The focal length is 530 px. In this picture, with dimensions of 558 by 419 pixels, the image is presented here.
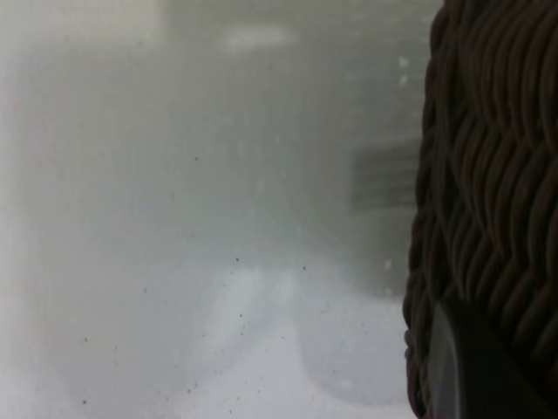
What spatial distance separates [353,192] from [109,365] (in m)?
0.107

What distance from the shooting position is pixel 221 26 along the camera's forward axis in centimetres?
15.6

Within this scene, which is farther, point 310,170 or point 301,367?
point 301,367

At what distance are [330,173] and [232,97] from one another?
1.64 inches

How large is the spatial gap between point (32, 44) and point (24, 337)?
0.317 feet

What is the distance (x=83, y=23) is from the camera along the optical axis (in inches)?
5.87

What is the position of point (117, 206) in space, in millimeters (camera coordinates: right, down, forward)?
(-53, -3, 171)

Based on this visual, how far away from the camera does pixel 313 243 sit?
7.48 inches

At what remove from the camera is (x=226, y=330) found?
0.647 feet

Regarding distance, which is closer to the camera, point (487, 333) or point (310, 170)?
point (487, 333)

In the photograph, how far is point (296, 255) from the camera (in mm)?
191

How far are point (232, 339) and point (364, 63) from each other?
0.108 meters

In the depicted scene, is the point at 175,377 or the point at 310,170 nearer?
the point at 310,170

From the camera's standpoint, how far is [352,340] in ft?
0.689

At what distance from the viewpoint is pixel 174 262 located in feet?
0.599

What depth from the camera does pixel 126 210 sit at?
17.2 cm

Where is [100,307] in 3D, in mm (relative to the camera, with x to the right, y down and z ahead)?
(-63, 31, 184)

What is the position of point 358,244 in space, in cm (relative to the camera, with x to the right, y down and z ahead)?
(2.7, 1.1, 19.4)

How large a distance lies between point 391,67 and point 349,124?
0.022 metres

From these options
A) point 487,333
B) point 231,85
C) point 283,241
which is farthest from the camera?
point 283,241

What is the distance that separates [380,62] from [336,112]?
0.066 ft

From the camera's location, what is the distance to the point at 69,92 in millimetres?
155

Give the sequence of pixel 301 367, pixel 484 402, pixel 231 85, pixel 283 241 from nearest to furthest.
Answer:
1. pixel 484 402
2. pixel 231 85
3. pixel 283 241
4. pixel 301 367
